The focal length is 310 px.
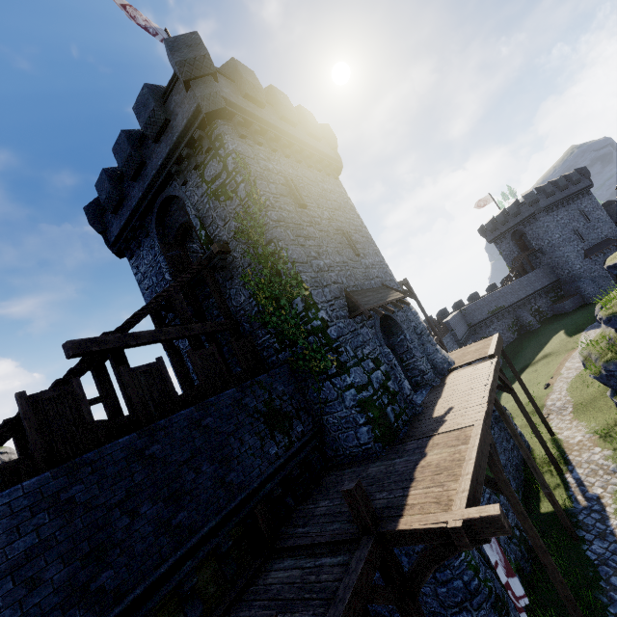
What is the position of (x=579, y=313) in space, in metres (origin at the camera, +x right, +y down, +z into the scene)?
(33.24, 0.65, 37.78)

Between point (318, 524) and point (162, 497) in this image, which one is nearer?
point (162, 497)

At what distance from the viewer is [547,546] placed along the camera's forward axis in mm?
11141

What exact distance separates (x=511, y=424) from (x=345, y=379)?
6524mm

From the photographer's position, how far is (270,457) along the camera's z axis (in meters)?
8.95

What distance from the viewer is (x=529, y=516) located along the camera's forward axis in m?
12.8

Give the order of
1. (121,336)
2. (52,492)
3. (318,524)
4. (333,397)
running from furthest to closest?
1. (333,397)
2. (121,336)
3. (318,524)
4. (52,492)

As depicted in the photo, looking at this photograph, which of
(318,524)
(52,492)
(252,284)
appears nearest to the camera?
(52,492)

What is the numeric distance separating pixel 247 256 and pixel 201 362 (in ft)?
14.7

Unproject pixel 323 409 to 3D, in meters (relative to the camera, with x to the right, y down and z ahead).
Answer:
(0.54, 3.61, 11.05)

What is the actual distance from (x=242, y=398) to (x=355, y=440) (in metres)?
4.23

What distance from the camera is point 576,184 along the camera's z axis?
44469 mm

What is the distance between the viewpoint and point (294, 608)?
5391mm

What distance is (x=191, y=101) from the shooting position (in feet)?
39.8

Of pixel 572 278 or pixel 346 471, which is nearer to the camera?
pixel 346 471

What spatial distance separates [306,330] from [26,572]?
327 inches

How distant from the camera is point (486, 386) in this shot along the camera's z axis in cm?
1162

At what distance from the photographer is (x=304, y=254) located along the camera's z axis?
39.3 feet

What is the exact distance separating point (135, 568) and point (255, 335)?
7933mm

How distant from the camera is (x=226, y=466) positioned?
7762mm

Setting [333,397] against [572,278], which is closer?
[333,397]

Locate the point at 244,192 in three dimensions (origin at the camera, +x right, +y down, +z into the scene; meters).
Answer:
(-2.46, -4.47, 11.86)

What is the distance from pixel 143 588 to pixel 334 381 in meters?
6.94
